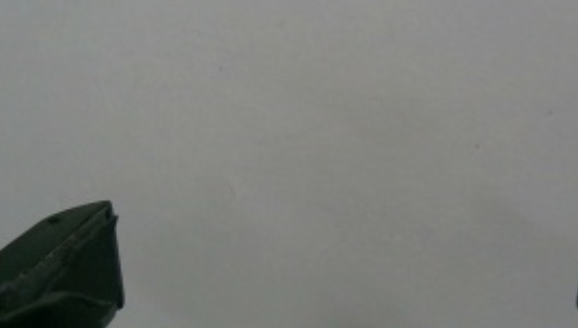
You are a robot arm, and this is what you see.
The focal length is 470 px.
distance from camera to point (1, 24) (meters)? 0.245 m.
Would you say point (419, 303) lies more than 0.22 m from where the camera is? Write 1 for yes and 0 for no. 0
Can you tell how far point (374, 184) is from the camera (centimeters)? Depth: 18.1 cm.
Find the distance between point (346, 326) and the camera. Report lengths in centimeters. Approximately 15.2 cm.
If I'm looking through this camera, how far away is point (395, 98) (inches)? Point (395, 98) sits about 8.0 in away.
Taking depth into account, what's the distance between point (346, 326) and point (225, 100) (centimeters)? They're about 11.0 cm apart.
